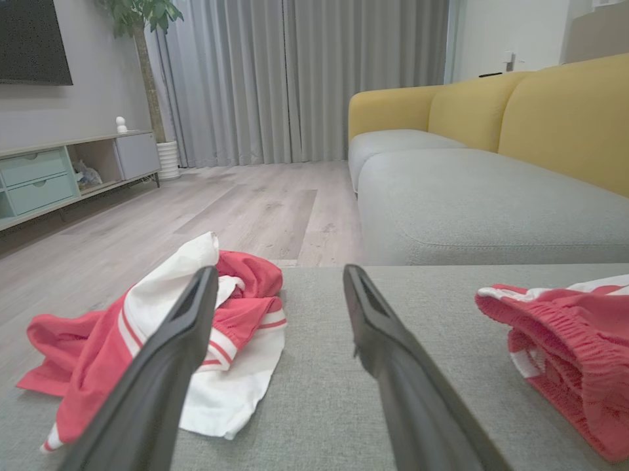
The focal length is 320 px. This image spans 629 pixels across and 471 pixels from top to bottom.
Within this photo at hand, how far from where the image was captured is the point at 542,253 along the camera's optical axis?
590 millimetres

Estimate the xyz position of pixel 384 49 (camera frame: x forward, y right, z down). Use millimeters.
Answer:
(3282, 684, -1831)

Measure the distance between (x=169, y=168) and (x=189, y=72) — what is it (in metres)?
1.18

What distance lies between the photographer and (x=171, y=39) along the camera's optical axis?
331.4cm

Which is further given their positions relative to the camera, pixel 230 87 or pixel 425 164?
pixel 230 87

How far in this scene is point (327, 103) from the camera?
3475mm

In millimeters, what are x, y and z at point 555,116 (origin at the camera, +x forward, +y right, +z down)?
(1142, 801, -398)

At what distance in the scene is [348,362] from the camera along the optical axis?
0.26 meters

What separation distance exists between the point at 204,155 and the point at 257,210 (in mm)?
2125

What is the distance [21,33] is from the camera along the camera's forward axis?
1.73 metres

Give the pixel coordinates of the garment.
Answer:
(82,347)

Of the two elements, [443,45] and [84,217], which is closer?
[84,217]

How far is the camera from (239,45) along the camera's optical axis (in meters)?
3.31

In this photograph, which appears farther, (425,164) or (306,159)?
(306,159)

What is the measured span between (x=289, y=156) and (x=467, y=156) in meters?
2.62

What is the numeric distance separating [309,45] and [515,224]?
329.9 cm

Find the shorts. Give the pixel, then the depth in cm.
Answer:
[593,354], 17.2 cm

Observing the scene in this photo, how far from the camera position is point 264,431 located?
205mm

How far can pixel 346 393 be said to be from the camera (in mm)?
232
